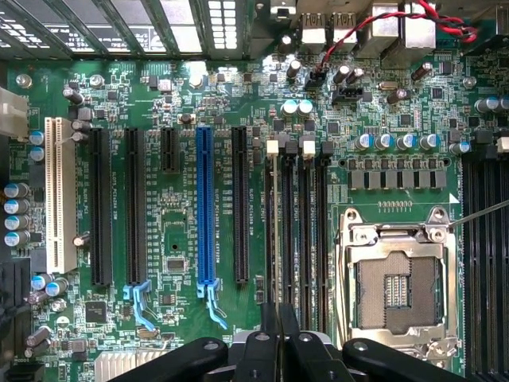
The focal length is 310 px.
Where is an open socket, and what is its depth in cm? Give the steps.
Position in the image: (395, 278)
Opposite edges: (336, 287), (456, 286)
Apparent size = √((456 − 336)² + (287 − 286)²) = 120 px
Actual size ≈ 7.7 cm
Distance = focal length × actual size / apparent size = 310 × 7.7 / 120 = 19.9 cm
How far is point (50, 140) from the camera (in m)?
0.170
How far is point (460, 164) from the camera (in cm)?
19.6
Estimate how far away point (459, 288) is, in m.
0.195
